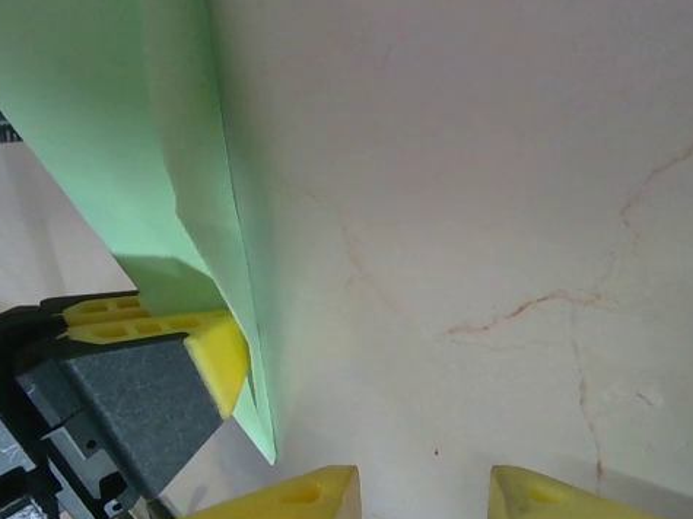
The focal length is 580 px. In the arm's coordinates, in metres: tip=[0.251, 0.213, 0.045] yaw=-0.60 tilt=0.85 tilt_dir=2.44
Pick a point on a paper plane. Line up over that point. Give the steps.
Paper plane: at (114, 114)
Spot straight below the gripper: (557, 412)
Offset right in the image ≈ -0.148 m
Offset up in the image ≈ 0.049 m
Image right, in the arm's axes = (cos(yaw), sin(yaw)) = (cos(-0.60), sin(-0.60)) = (0.825, -0.565)
Image up, in the arm's axes = (-sin(yaw), cos(yaw)) = (0.565, 0.825)
Move = offset right * image right + offset up * image up = -0.148 * (0.825, -0.565) + 0.049 * (0.565, 0.825) = (-0.094, 0.124) m
New position = tip + move = (0.251, 0.213) + (-0.094, 0.124) = (0.157, 0.337) m
Length of the move = sqrt((-0.094)^2 + 0.124^2) = 0.156 m
Lined up to begin with (within 0.02 m)? 0.156 >= 0.02, so no
